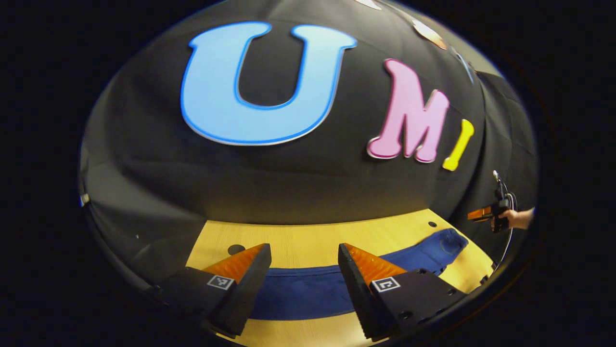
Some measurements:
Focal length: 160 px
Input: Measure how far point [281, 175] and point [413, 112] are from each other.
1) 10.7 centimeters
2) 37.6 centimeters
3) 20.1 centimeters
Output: 2
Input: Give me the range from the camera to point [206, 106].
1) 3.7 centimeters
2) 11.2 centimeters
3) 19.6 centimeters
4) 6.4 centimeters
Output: 3
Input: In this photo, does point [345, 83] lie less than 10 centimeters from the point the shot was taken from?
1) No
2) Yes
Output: 1
